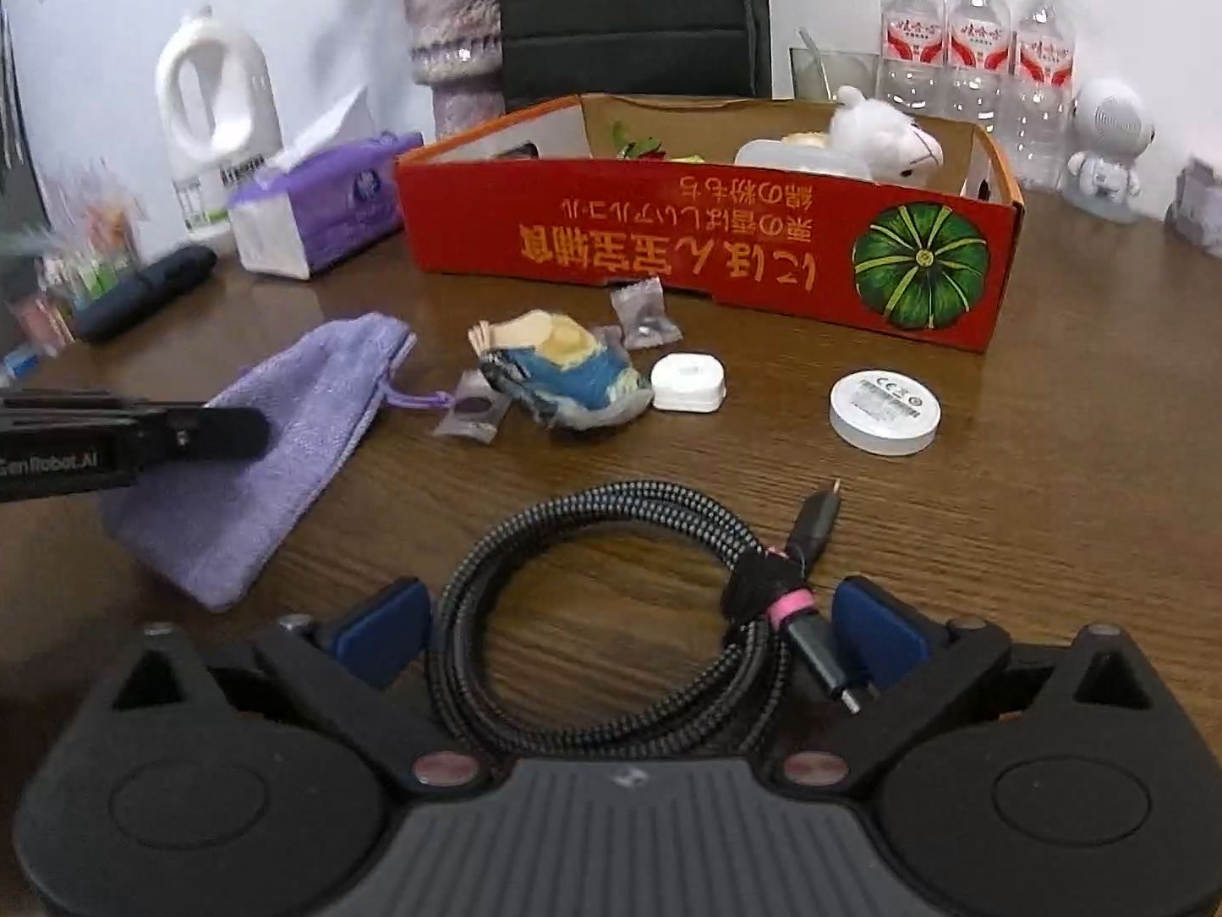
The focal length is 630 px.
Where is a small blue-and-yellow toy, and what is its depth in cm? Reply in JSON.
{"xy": [560, 368], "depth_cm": 22.5}
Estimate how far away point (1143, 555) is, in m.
0.154
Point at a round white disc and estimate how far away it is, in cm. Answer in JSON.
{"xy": [885, 412], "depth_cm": 20.7}
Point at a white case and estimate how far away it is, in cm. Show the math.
Pixel: (688, 382)
Edge pixels: (651, 383), (726, 383)
Apparent size = 726 − 651 = 75 px
True size ≈ 2.7 cm
Distance = focal length × true size ÷ apparent size = 630 × 2.7 ÷ 75 = 22.7 cm
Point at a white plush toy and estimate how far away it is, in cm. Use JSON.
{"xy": [881, 140], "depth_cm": 28.0}
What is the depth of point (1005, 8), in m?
0.396
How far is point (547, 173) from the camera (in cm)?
28.5
